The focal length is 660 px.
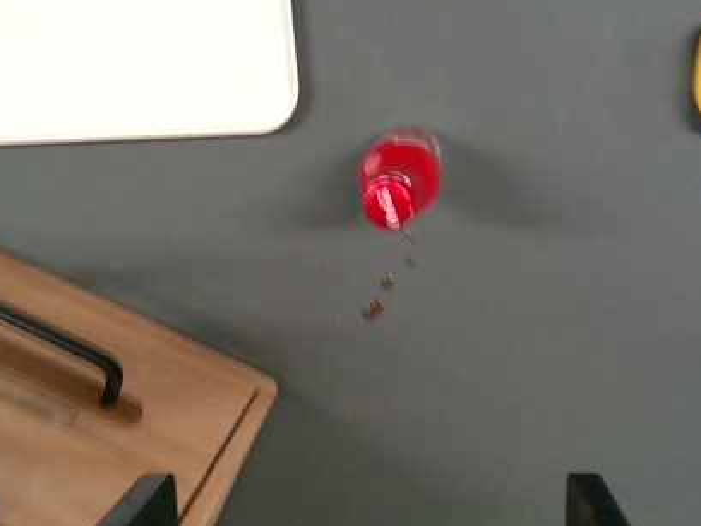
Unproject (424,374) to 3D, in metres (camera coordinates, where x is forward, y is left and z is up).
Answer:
(0.573, -0.065, -0.097)

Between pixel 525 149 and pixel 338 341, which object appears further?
pixel 338 341

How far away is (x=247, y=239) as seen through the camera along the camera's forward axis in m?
0.555

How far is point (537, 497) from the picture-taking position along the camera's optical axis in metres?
0.597

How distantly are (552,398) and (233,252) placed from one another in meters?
0.301

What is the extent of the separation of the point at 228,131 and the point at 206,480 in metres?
0.259

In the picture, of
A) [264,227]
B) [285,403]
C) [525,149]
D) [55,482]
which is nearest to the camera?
[55,482]

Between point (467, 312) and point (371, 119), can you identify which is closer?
point (371, 119)

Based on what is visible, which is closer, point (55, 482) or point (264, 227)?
point (55, 482)

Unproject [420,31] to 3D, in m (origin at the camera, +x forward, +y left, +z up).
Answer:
(0.491, -0.053, 0.173)

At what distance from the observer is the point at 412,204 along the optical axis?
1.163ft

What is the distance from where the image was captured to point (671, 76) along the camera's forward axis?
47.7 cm

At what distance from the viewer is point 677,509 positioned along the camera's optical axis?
58.5 centimetres

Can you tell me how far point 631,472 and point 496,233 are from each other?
10.17 inches

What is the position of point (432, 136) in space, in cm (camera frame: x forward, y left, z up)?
(51.2, -6.5, 9.9)

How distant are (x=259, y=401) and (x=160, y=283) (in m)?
0.132

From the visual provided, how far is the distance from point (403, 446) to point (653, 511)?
0.791ft

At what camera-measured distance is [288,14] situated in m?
0.493

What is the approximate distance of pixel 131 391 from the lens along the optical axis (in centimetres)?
49.0

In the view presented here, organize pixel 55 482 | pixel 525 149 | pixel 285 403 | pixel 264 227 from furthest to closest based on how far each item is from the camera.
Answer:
1. pixel 285 403
2. pixel 264 227
3. pixel 525 149
4. pixel 55 482

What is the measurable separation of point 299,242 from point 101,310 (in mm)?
176

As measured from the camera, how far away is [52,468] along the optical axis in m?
0.398

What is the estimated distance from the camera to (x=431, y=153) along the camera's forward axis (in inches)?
16.92
